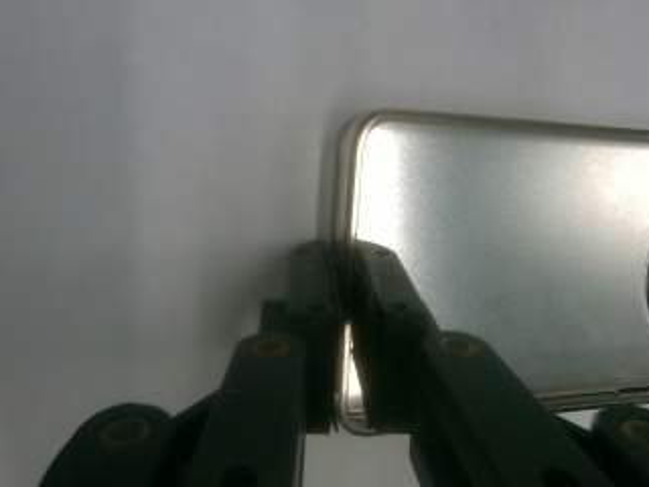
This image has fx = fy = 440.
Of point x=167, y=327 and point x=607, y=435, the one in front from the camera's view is point x=607, y=435.
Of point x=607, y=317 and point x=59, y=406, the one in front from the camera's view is point x=59, y=406.
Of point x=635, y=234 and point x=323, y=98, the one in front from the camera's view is point x=323, y=98.
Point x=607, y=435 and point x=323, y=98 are 3.2 inches apart.
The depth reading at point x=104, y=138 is 3.5 inches.
